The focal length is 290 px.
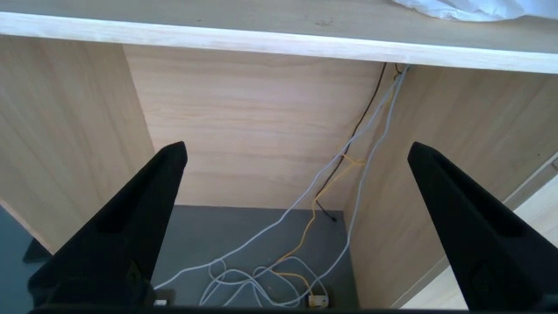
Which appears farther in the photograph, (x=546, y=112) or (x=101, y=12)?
(x=546, y=112)

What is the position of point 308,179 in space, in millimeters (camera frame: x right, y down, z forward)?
(109, 87, 1081)

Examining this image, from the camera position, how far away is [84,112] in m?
0.604

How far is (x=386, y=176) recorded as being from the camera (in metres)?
0.840

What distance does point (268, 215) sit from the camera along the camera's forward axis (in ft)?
3.854

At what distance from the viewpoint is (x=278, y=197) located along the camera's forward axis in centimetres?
115.9

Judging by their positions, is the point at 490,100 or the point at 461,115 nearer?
the point at 490,100

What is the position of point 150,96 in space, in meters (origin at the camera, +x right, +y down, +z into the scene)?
(-0.359, -0.167, 0.823)

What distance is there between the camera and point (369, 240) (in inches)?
37.37

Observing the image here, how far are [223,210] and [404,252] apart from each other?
0.699 metres

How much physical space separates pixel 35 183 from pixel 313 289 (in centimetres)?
85.8

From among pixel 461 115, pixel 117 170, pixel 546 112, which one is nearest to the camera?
pixel 546 112

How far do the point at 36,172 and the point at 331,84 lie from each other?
26.45 inches

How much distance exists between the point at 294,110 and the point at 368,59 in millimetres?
591

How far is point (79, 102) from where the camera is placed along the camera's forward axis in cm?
58.7

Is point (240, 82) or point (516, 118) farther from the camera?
point (240, 82)

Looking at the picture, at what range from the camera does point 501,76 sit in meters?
0.470

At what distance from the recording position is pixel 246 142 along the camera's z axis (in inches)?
37.57

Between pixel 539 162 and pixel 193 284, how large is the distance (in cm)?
98.4

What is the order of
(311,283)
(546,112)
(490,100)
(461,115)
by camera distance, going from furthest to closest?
(311,283) > (461,115) > (490,100) > (546,112)

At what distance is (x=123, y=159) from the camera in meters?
0.764

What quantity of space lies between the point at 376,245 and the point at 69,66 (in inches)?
35.16

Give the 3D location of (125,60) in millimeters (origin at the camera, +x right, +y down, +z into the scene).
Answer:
(-387, -242, 746)
